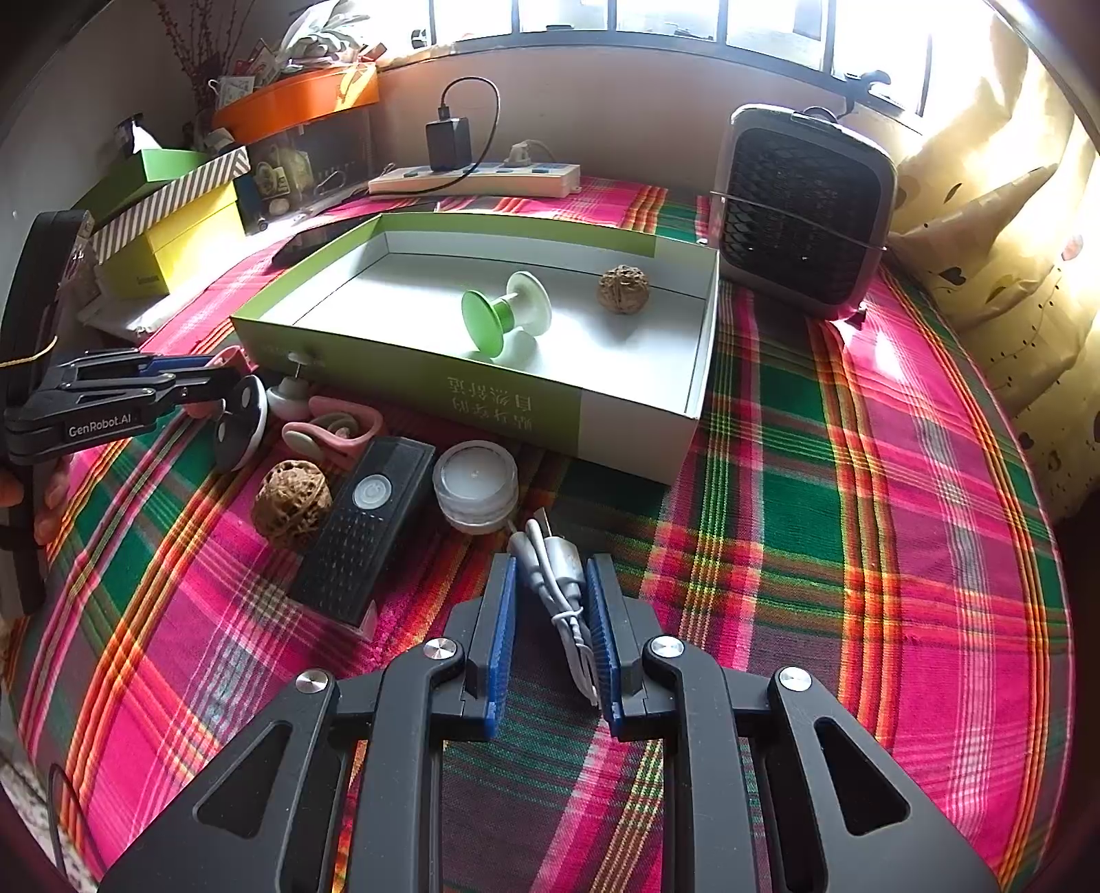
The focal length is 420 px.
In a 1x2 grid whose cells are indexed by increasing x, which cell contains the walnut, column 1 or column 0? Answer: Column 0.
Counting objects from the left edge of the photo, would the candle jar be counted before the walnut? Answer: No.
